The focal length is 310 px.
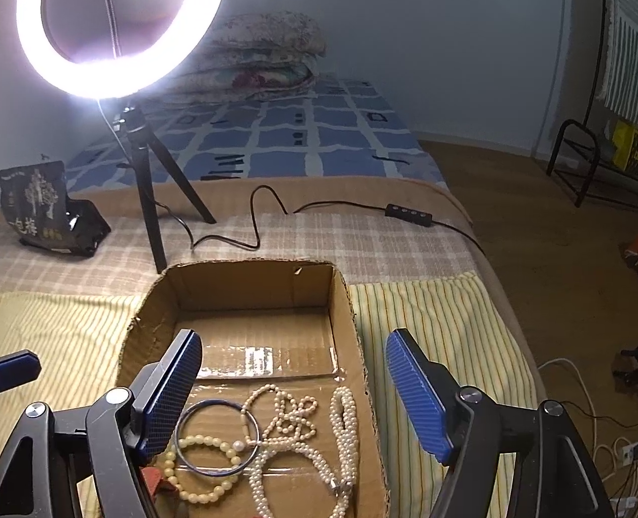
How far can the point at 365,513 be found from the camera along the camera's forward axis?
0.501ft

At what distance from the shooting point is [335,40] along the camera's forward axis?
46.86 inches

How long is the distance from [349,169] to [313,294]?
349 mm

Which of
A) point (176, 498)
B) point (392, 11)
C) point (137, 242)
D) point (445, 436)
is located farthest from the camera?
point (392, 11)

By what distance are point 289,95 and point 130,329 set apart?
98.0cm

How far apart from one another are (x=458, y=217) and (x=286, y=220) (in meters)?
0.265

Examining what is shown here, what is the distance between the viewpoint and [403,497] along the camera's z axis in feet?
0.583

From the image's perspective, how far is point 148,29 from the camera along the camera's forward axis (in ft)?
0.683

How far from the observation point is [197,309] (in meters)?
0.294

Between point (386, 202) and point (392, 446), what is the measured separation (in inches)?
13.78

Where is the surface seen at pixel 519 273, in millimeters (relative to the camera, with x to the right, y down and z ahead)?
(648, 49, 849)

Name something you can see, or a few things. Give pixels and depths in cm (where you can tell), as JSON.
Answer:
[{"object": "dark blue bangle", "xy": [199, 406]}, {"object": "thinner pearl strand", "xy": [290, 415]}, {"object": "black tripod", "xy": [143, 188], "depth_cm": 31.6}, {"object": "shallow cardboard box", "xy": [245, 278], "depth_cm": 28.0}, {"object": "pearl necklace", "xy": [345, 426]}, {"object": "cream bead bracelet", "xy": [194, 445]}]

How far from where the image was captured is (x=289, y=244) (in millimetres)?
387

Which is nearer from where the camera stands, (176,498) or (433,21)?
(176,498)

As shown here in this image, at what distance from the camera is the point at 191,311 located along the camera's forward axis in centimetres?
29.4

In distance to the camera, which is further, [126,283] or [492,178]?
[492,178]

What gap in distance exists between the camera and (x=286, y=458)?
201 mm

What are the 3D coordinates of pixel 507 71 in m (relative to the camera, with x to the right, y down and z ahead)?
(1.051, -0.996, 1.225)
